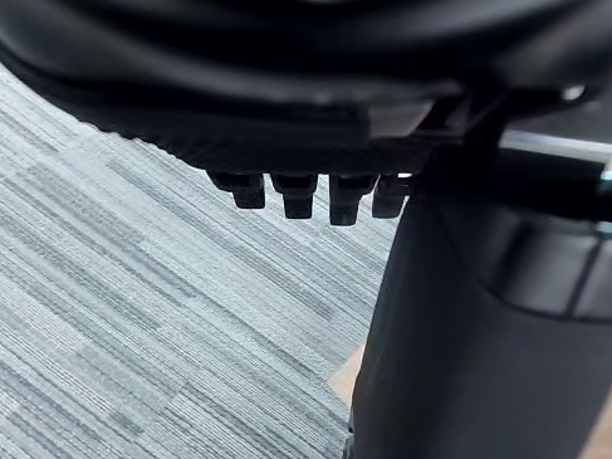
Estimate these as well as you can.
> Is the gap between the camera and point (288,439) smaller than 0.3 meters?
No.
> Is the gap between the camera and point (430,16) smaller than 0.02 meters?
No.
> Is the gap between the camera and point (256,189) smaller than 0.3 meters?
Yes.
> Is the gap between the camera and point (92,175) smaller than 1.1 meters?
Yes.
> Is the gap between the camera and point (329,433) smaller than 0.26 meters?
No.
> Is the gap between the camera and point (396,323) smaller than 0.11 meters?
Yes.
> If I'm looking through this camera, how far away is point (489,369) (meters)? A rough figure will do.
Roughly 0.05 meters.
